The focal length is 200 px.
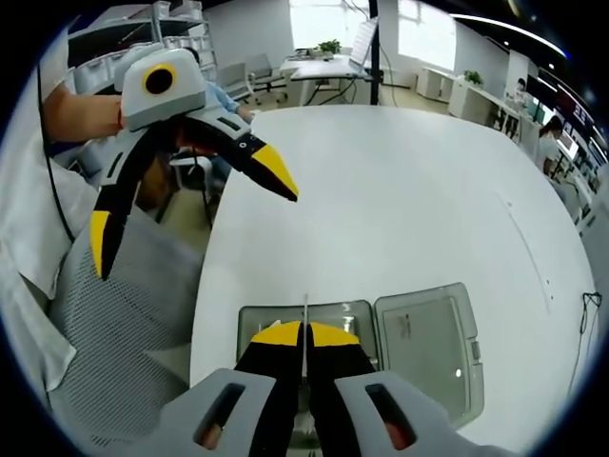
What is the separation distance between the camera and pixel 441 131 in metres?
0.444

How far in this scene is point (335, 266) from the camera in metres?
0.231

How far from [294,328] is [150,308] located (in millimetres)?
200

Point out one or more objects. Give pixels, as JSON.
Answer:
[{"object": "clear divider", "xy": [304, 315]}]

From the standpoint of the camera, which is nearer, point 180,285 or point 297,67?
point 180,285

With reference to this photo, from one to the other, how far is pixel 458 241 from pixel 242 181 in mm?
370

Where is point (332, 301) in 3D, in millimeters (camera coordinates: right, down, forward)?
(30, 73, 206)

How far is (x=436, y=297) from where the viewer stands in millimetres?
167

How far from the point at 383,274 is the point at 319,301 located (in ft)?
0.267

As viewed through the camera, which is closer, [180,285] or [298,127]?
[180,285]

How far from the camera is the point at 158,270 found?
195 mm

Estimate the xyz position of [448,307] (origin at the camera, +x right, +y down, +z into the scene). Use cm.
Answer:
(14.9, 7.8, 15.9)

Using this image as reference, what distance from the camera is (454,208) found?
0.268 m

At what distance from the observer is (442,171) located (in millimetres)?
325

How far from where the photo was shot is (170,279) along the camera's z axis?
208mm

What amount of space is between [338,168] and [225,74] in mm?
2520

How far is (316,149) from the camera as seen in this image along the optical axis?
38.6cm

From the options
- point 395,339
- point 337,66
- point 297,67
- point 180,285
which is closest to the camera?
point 395,339
